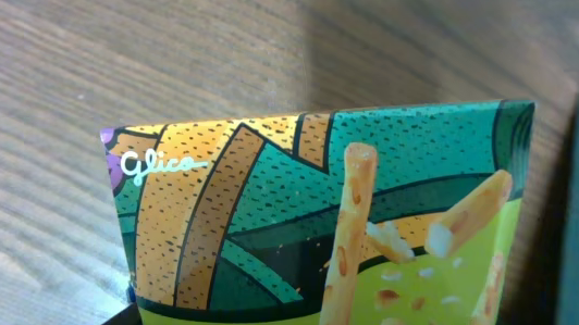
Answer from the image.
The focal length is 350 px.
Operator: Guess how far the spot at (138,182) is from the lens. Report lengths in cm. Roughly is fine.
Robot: Maybe 6 centimetres.
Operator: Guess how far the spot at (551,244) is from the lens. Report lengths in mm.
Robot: Estimated at 193 millimetres.
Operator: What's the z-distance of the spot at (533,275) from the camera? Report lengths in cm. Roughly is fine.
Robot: Depth: 20 centimetres.
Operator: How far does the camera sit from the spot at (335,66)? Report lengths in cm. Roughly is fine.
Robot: Roughly 19 centimetres from the viewpoint.
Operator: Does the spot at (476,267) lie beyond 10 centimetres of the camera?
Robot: no
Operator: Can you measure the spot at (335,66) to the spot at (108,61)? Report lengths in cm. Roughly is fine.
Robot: 12 centimetres or so.
